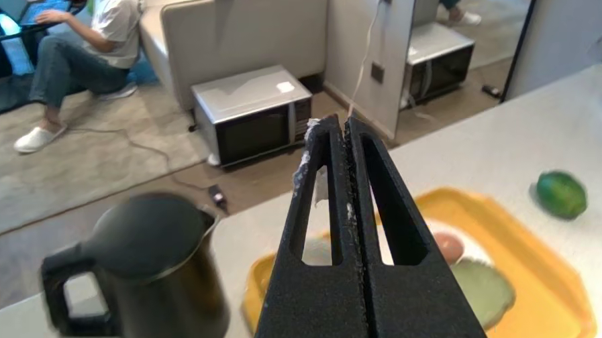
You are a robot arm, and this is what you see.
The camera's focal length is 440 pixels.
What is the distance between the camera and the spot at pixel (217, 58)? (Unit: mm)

2169 millimeters

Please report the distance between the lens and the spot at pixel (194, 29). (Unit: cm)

201.2 centimeters

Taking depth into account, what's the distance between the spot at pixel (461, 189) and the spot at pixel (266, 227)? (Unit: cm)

33.9 centimeters

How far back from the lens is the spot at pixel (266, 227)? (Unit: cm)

71.4 centimeters

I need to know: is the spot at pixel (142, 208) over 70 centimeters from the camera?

No

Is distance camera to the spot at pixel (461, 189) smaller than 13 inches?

No

